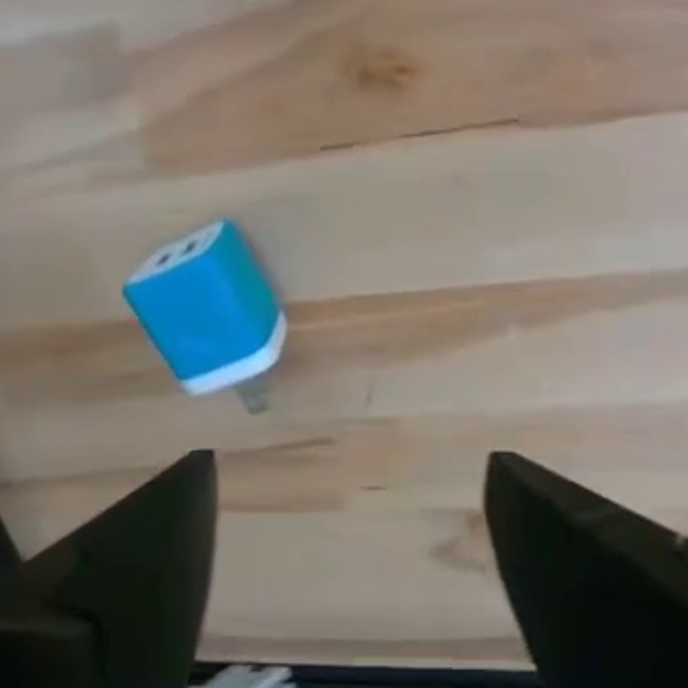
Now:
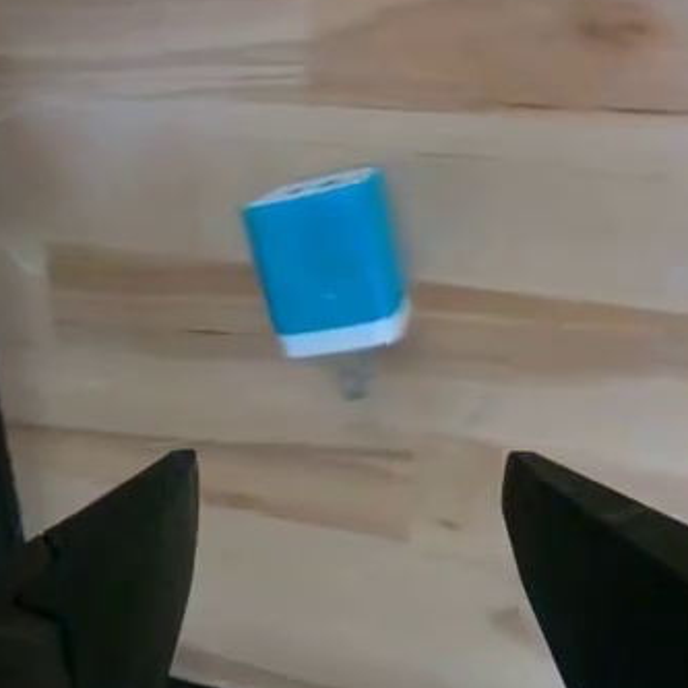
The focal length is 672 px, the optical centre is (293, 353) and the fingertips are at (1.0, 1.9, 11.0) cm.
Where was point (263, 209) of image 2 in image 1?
[139, 285]
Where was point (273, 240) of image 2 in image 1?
[154, 309]
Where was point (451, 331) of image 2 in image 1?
[326, 336]
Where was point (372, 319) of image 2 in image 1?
[251, 352]
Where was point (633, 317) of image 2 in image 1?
[469, 294]
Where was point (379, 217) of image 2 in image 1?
[239, 264]
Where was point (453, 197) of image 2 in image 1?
[298, 229]
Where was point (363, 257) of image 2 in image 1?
[233, 302]
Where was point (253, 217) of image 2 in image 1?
[132, 295]
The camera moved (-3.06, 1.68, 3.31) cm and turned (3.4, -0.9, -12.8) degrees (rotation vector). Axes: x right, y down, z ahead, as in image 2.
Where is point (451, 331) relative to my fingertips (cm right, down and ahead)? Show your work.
Match in image 1: (326, 336)
Lens distortion: small
With the camera's turn undone = (326, 336) rotated by (-3.4, 0.9, 12.8) degrees = (335, 384)
Parallax in x = 335 - 451 = -116 px
Pixels from centre = 335 - 293 = 42 px
Depth = (focal length * move right - pixels from centre * move ahead) / parallax = (672 * (-3.06) - 42 * 3.31) / (-116) = (-2056.32 - 139.02) / (-116) = -2195.34 / (-116) = 18.9 cm
Right of the camera = (x - centre x) * depth / focal length = (451 - 293) * 18.9 / 672 = 4.4 cm
Down from the camera = (y - centre y) * depth / focal length = (331 - 353) * 18.9 / 672 = -0.6 cm
Offset = (right, down, depth) - fingertips = (4.4, -0.6, 18.9) - (1.0, 1.9, 11.0) = (3.4, -2.5, 7.9) cm
If I closed now, would that point be between the fingertips? no
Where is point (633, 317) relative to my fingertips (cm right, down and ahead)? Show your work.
Match in image 1: (469, 294)
Lens distortion: small
With the camera's turn undone = (469, 294) rotated by (-3.4, 0.9, 12.8) degrees = (484, 375)
Parallax in x = 484 - 633 = -149 px
Pixels from centre = 484 - 293 = 191 px
Depth = (focal length * move right - pixels from centre * move ahead) / parallax = (672 * (-3.06) - 191 * 3.31) / (-149) = (-2056.32 - 632.21) / (-149) = -2688.53 / (-149) = 18.0 cm
Right of the camera = (x - centre x) * depth / focal length = (633 - 293) * 18.0 / 672 = 9.1 cm
Down from the camera = (y - centre y) * depth / focal length = (317 - 353) * 18.0 / 672 = -1.0 cm
Offset = (right, down, depth) - fingertips = (9.1, -1.0, 18.0) - (1.0, 1.9, 11.0) = (8.1, -2.9, 7.0) cm
If I closed now, would that point be between the fingertips? no
